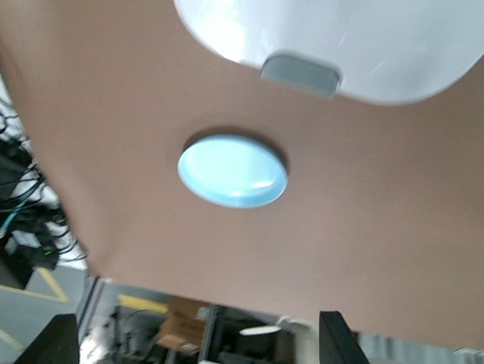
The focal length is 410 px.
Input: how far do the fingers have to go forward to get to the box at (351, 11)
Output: 14.1 centimetres
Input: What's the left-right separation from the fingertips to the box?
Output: right: 10.0 centimetres
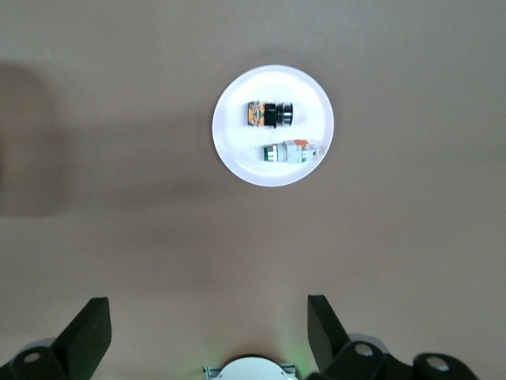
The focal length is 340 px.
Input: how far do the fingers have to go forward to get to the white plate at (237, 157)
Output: 38.4 centimetres
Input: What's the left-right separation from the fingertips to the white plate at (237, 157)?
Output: right: 2.6 centimetres
